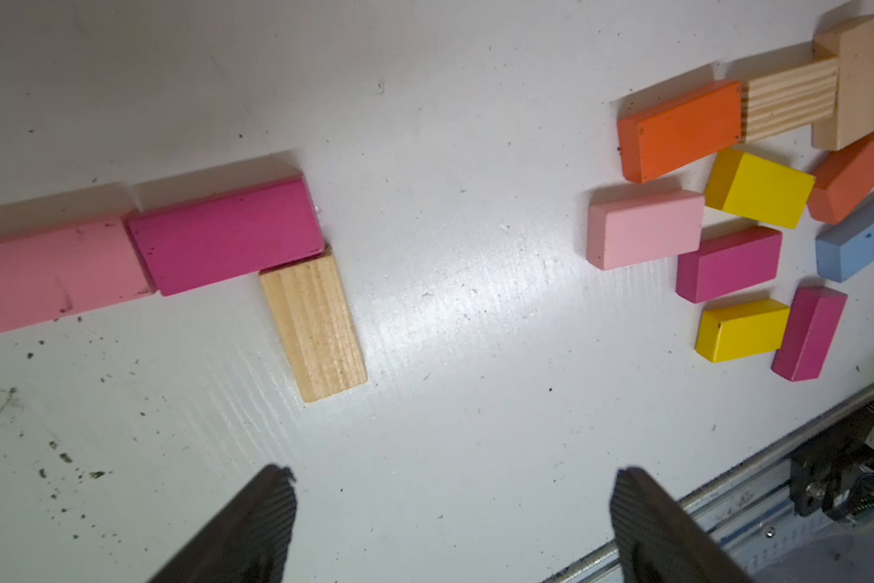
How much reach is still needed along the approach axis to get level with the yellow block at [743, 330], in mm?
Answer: approx. 143 mm
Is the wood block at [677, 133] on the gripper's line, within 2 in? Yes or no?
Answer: no
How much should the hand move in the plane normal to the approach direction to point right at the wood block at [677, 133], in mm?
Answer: 105 mm right, 48 mm up
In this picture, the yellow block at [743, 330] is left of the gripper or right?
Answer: right
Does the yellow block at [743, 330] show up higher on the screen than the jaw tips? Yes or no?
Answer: yes
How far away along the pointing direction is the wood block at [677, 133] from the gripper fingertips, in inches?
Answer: approx. 5.3 in
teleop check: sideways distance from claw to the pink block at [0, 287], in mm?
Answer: 151 mm left
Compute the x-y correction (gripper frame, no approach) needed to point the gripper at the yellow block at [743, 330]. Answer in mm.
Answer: 176 mm right, 65 mm down
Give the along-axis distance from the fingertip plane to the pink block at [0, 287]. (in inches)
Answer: approx. 2.1 in
